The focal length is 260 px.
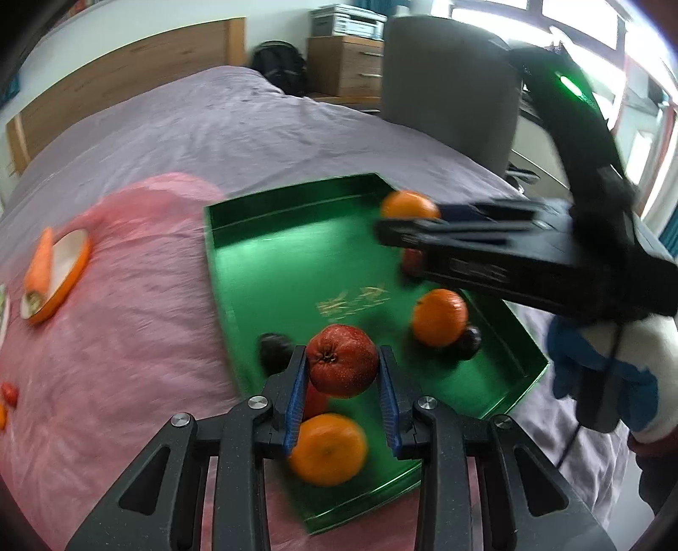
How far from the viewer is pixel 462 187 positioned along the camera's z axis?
36.1 centimetres

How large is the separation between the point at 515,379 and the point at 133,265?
391mm

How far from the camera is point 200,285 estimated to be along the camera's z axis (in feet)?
0.697

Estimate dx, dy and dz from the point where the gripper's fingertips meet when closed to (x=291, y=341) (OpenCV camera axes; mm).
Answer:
(-33, 3, 45)

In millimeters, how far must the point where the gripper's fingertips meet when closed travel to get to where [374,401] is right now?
65

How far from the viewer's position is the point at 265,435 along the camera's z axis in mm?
67

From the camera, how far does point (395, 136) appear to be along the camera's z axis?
488mm

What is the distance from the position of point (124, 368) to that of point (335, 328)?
18.1 cm

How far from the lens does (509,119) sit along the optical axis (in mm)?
386

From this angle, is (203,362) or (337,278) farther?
(337,278)

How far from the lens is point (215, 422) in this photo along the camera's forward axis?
0.231 ft

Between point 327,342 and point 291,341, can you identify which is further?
point 291,341

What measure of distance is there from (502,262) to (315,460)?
0.127 meters

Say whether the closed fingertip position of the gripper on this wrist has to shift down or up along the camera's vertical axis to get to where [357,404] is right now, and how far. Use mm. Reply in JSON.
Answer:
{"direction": "down", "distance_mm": 47}

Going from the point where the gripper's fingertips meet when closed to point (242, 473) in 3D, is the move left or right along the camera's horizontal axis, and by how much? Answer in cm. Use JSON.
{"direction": "left", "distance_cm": 2.3}

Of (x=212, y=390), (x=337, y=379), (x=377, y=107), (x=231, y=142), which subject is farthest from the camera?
(x=377, y=107)

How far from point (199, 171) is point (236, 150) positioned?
95mm

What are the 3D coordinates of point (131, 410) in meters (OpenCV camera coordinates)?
(-0.154, 0.092, 0.130)

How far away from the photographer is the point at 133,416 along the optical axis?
0.418ft

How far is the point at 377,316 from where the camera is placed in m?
0.215

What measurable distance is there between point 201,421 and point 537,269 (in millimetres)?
121

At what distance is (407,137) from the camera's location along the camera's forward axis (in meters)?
0.490

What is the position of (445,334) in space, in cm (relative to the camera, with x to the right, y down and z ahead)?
(7.7, 3.5, 17.6)

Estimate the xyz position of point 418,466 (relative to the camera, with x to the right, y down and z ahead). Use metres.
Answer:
(0.052, 0.120, 0.138)

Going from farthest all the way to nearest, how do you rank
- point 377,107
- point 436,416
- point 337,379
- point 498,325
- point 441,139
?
point 377,107
point 441,139
point 498,325
point 337,379
point 436,416

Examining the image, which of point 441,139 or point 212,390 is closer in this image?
point 212,390

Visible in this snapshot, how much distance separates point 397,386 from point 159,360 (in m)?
0.177
